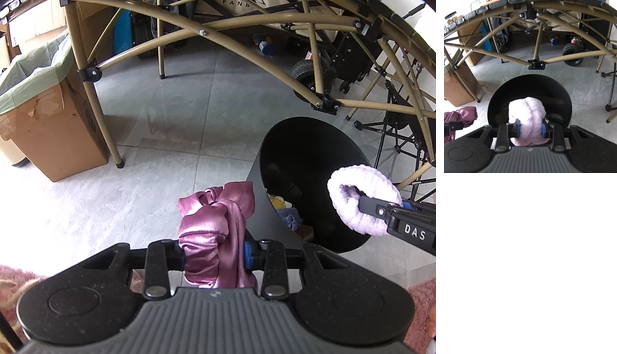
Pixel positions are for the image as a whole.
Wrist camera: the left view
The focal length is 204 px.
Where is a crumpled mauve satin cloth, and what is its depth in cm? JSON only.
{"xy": [215, 218], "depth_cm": 12.1}
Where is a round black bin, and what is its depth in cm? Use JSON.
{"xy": [314, 152], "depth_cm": 36.9}
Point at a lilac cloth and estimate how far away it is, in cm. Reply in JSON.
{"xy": [360, 196], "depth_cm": 19.0}
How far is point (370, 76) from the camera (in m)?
1.040
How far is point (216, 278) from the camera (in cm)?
10.8
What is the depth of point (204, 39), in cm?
93.2
